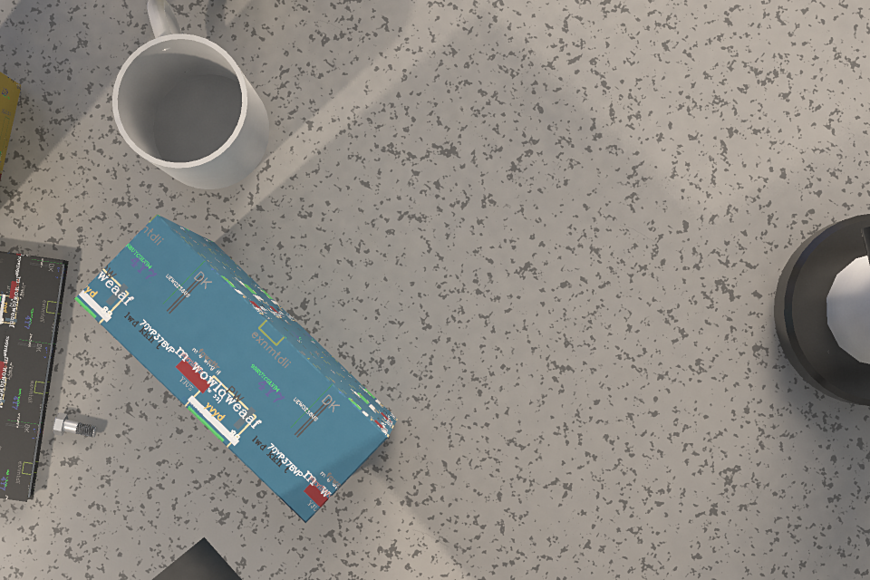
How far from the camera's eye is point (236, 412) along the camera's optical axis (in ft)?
2.435

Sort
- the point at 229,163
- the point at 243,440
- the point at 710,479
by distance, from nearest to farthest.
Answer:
the point at 243,440
the point at 229,163
the point at 710,479

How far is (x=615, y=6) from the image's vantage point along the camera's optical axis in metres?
0.949

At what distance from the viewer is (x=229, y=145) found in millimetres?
833

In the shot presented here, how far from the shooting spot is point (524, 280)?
37.06 inches

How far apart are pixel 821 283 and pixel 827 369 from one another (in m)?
0.054

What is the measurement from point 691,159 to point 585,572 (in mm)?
275

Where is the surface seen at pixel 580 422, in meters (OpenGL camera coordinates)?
(0.094, -0.085, -0.938)

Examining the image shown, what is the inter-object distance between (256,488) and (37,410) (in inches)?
5.78

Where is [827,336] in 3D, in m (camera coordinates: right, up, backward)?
(0.244, -0.029, -0.905)

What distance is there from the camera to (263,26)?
94.8 centimetres

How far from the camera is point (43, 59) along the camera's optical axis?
0.947 metres

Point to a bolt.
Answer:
(72, 426)

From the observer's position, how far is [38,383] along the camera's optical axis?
92.4cm

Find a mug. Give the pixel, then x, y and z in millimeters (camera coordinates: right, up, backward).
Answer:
(189, 107), at (-158, 118, -942)

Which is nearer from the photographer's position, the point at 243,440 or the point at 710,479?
the point at 243,440

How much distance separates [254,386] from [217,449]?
20.7 centimetres

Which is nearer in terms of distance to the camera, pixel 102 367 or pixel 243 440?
pixel 243 440

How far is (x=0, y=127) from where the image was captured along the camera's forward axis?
3.022 feet
